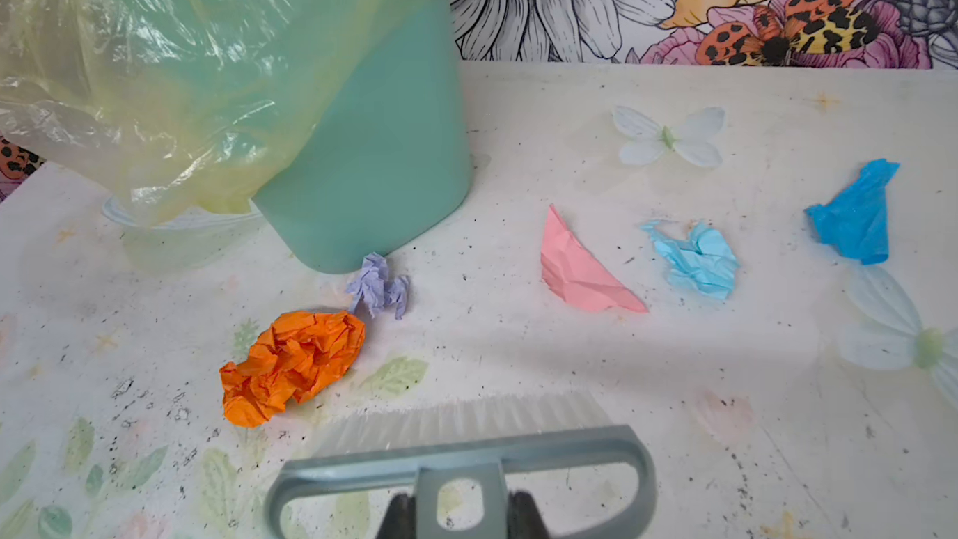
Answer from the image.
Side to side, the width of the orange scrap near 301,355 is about 6.5cm.
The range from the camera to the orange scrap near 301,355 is 36.0cm.
